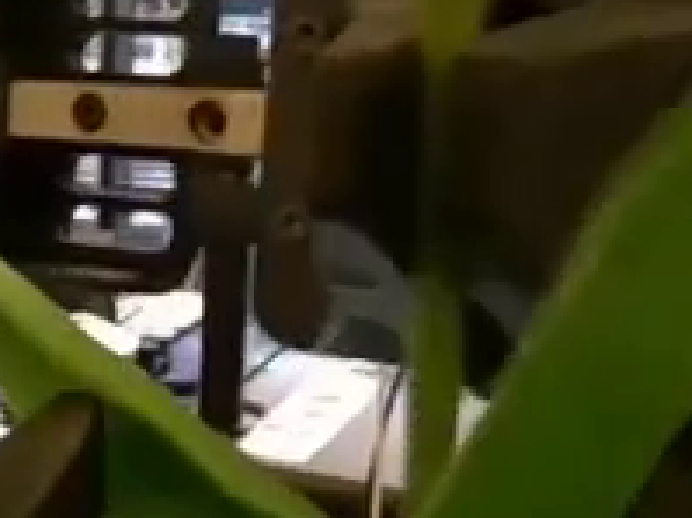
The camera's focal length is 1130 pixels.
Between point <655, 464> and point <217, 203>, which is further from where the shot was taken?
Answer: Point <217, 203> is farther.
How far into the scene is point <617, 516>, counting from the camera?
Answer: I'd estimate 0.083 meters.
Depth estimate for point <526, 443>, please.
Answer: About 0.080 meters.
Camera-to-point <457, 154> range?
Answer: The camera is 0.089 meters from point <457, 154>.
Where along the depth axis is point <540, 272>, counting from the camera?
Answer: 0.091 meters, roughly.
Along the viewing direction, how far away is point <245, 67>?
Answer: 0.172 meters or so.
